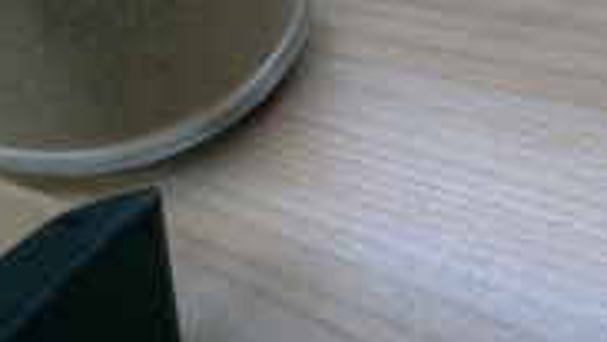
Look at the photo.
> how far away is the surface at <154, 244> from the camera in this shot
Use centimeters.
9.9cm
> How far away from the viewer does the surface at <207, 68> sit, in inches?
5.9in
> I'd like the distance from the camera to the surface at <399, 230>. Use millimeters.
148mm
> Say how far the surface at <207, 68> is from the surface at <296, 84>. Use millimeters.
31mm
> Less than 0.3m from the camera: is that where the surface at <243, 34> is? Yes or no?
yes
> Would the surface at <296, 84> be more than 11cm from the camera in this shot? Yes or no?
yes
